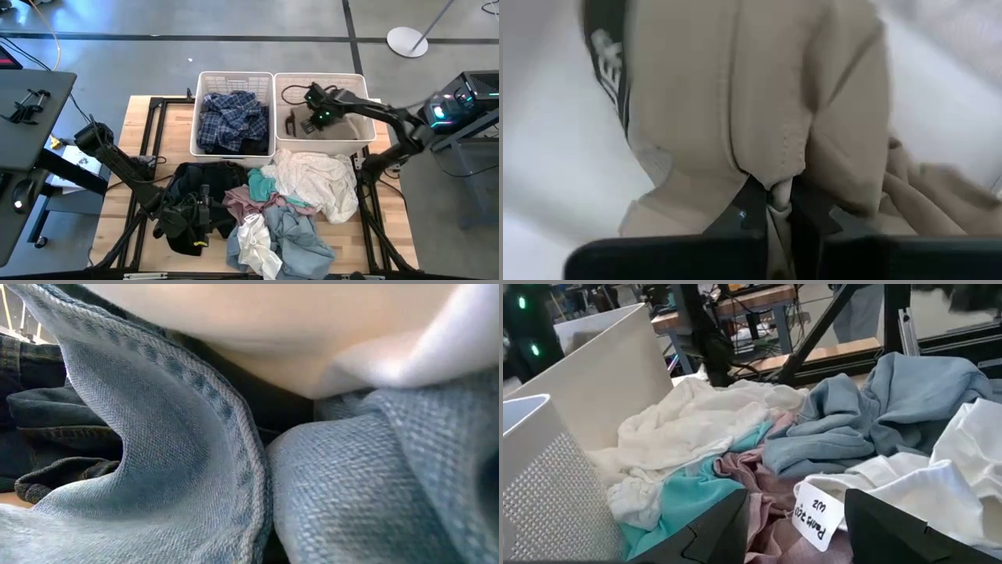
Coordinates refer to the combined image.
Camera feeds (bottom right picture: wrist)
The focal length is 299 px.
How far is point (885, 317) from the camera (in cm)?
55.0
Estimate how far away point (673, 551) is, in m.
0.06
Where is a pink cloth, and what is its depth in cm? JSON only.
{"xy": [772, 561], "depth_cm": 20.4}
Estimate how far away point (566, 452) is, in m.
0.25
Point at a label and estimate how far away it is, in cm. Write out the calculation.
Pixel: (820, 517)
Endpoints: (803, 535), (825, 493)
Span in the image = √((825 - 803)² + (535 - 493)²) = 47 px
True span ≈ 3.4 cm
Depth = focal length · true span / span in the image = 299 · 3.4 / 47 = 21.6 cm
